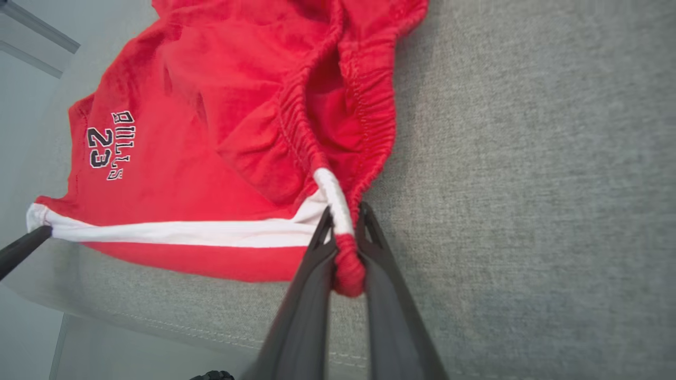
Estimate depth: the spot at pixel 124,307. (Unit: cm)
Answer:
Roughly 17.9cm
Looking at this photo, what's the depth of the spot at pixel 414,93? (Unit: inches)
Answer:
Roughly 4.4in
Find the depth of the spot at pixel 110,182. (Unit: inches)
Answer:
Roughly 7.6in
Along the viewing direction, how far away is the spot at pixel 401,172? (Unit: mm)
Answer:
Roughly 109mm
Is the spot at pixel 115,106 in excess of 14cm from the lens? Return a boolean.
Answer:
True
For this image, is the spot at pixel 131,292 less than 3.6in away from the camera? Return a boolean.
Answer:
False
